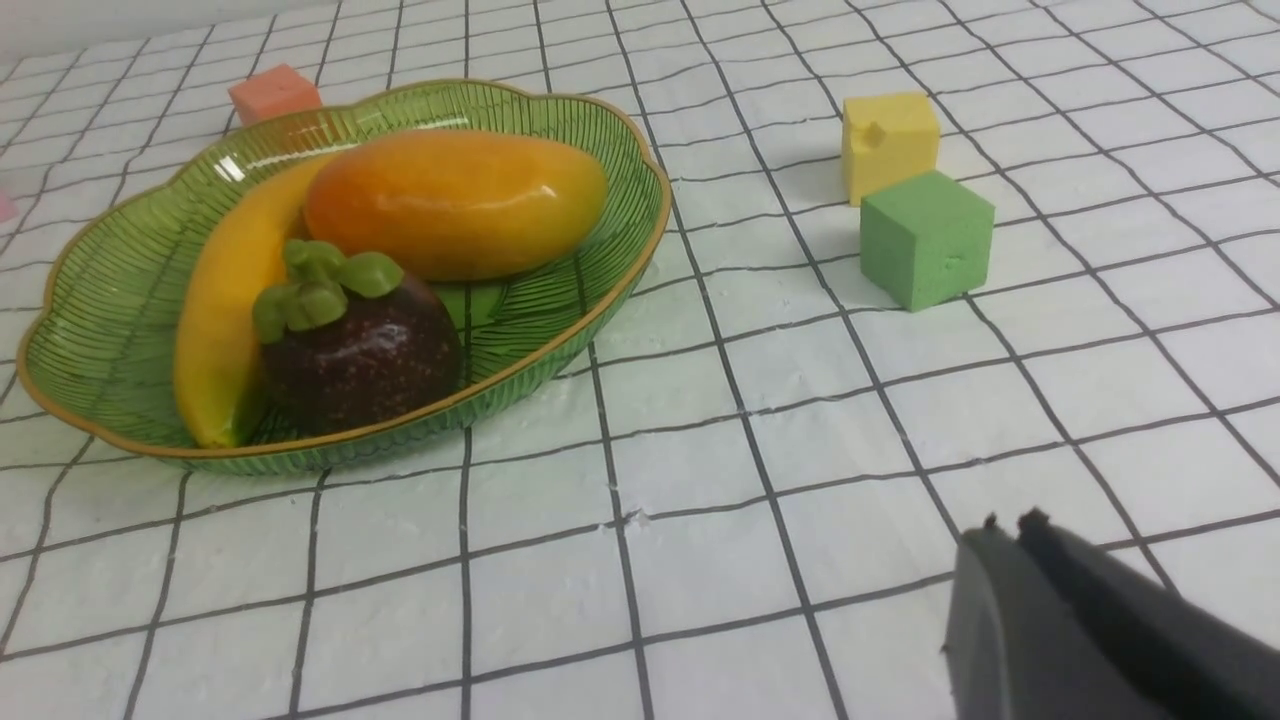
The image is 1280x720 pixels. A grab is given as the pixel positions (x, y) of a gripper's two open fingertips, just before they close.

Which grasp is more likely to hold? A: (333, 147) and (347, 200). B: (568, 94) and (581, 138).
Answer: A

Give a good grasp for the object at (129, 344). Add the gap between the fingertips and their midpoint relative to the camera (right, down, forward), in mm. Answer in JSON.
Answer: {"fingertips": [[391, 180], [394, 139]], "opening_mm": 46, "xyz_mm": [-135, -110, 460]}

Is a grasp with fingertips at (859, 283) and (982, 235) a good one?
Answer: Yes

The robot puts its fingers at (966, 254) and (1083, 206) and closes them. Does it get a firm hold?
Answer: No

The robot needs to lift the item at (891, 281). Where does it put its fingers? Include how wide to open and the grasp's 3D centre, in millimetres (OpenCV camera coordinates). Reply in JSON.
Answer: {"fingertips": [[855, 216], [1006, 309]], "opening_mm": 81, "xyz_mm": [101, -45, 347]}

